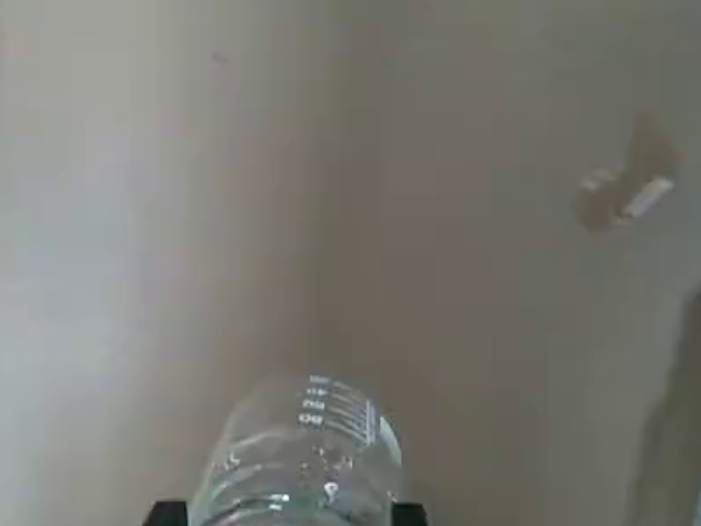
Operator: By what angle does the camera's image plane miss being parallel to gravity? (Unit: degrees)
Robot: 82
